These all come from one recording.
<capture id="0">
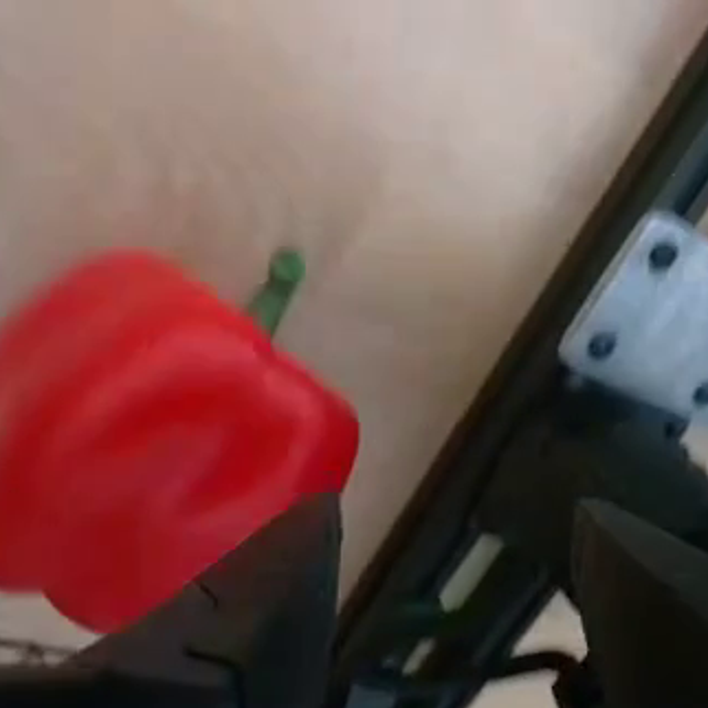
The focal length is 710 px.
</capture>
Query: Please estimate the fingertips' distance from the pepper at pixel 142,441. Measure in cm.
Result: 6.4 centimeters
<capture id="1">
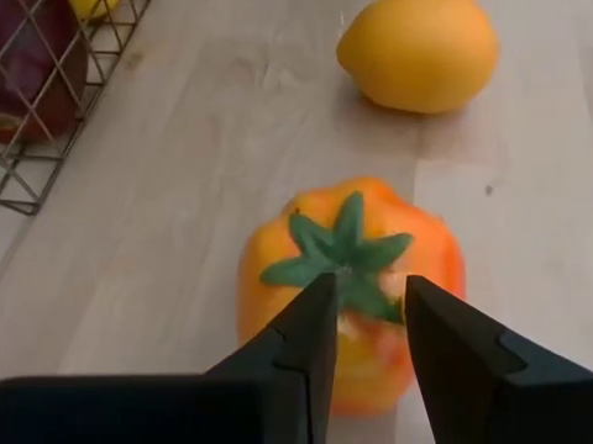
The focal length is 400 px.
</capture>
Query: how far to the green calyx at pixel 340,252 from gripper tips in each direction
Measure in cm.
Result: left by 1.0 centimeters; up by 0.6 centimeters; forward by 1.4 centimeters
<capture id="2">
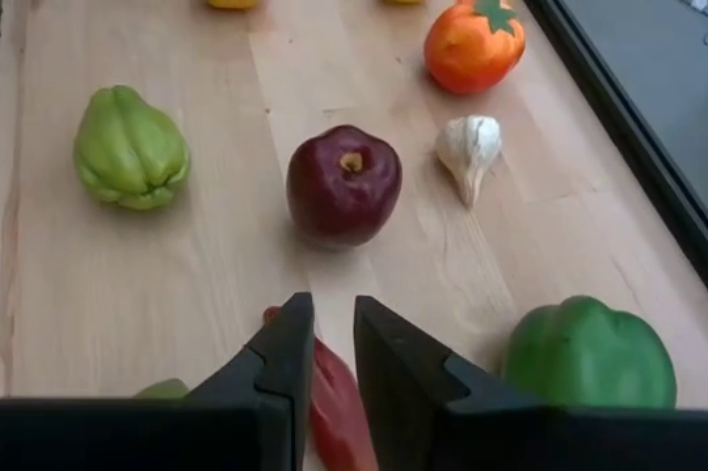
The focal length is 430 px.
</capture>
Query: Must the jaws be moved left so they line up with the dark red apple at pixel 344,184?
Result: no
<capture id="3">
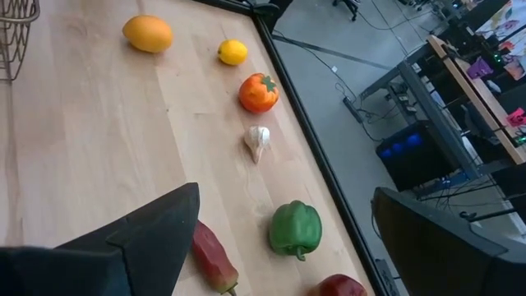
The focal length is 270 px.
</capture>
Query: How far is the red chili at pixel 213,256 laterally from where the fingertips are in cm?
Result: left by 7.8 centimeters
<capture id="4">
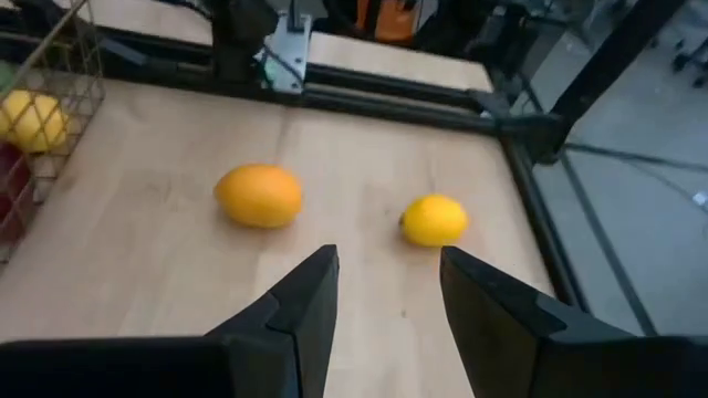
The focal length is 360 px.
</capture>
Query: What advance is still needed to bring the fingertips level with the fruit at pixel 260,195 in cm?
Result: 19.4 centimeters
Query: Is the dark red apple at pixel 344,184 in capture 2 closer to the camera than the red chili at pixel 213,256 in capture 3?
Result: yes
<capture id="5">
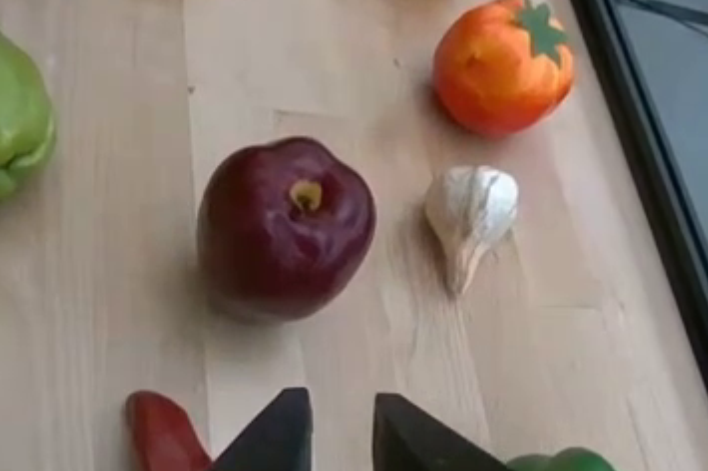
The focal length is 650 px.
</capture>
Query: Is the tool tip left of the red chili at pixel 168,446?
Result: no
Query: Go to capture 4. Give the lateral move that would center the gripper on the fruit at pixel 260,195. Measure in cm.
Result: left by 9.5 centimeters
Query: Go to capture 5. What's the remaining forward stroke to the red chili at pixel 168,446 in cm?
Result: 11.4 centimeters
